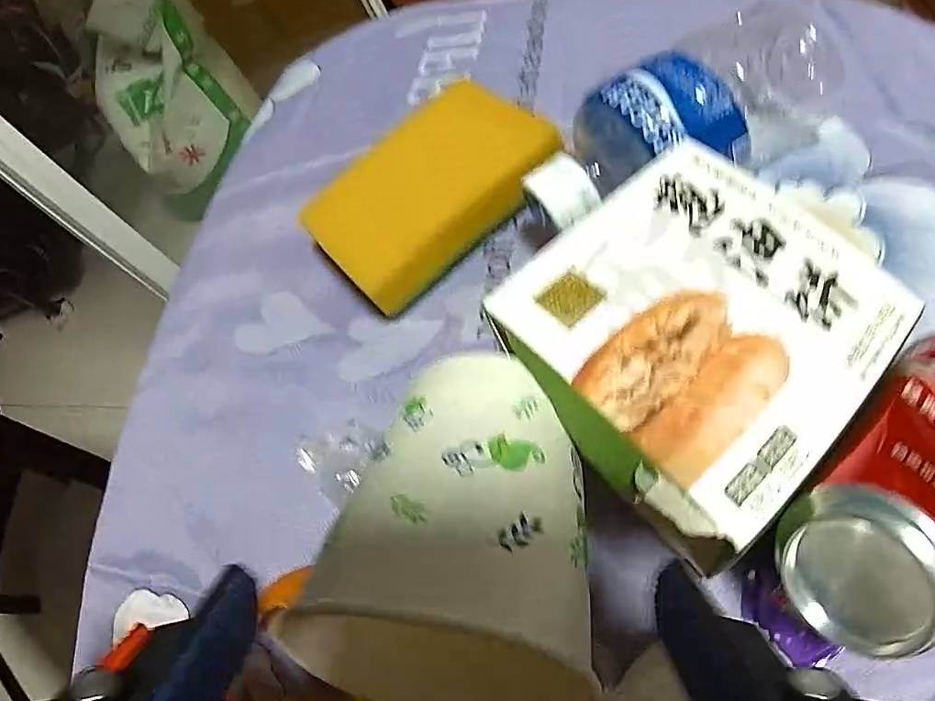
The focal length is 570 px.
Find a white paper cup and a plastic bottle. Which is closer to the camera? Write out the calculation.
White paper cup: pixel (445, 602), depth ≈ 9.5 cm
Plastic bottle: pixel (740, 84), depth ≈ 16.9 cm
Comparison: 9.5 < 16.9
Closer: white paper cup
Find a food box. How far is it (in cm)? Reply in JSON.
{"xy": [705, 333], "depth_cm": 13.5}
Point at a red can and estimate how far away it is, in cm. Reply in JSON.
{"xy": [884, 549], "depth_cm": 9.6}
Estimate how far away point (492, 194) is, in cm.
22.4
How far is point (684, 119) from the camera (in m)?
0.17
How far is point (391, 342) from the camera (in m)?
0.25
